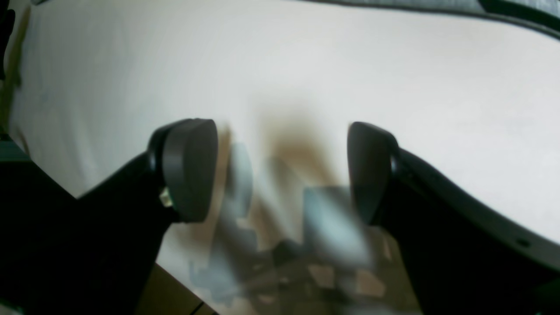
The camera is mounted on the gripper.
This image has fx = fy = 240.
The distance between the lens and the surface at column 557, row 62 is 8.4 centimetres.
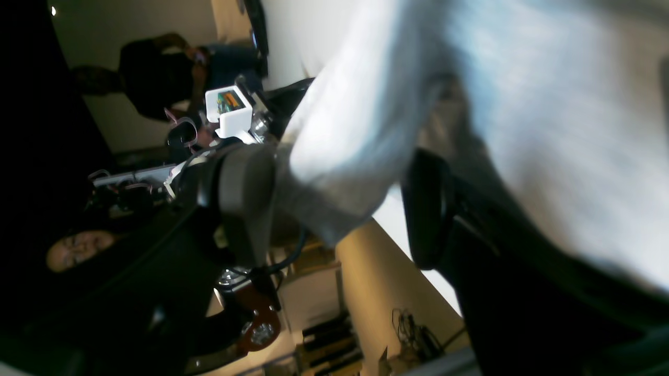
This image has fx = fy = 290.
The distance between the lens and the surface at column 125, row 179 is 82.8 centimetres.
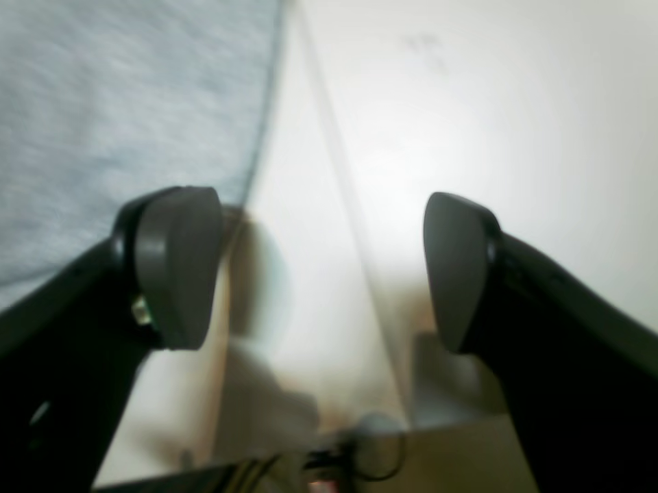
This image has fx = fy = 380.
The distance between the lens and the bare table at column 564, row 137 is 11.6 centimetres.
